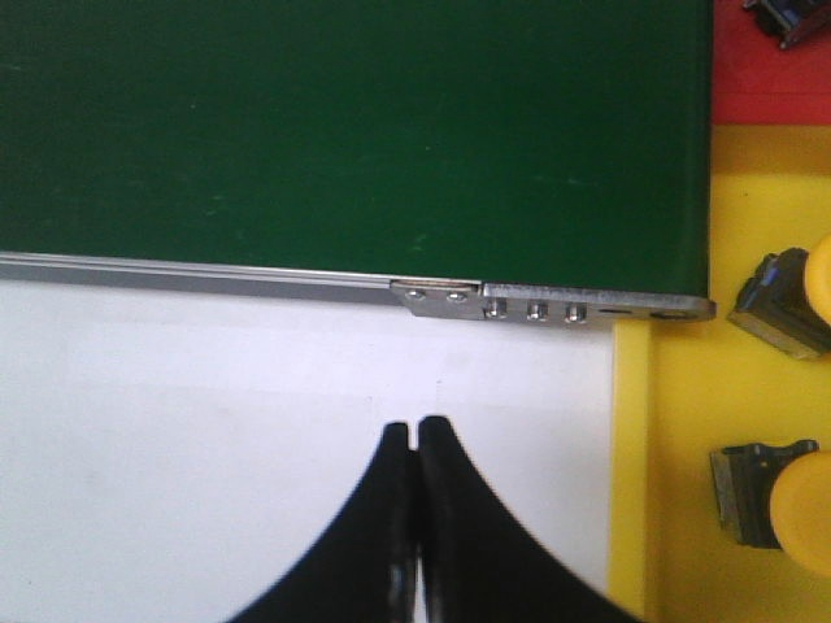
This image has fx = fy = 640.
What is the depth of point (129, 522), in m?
0.30
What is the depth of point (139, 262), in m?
0.25
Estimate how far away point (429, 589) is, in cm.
9.5
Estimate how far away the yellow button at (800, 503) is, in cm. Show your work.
True size ≈ 3.2 cm
Endpoints: (800, 457), (800, 563)
Size in pixels = 563 - 457 = 106 px
Distance = focal length * true size / size in pixels = 640 * 3.2 / 106 = 19.3 cm
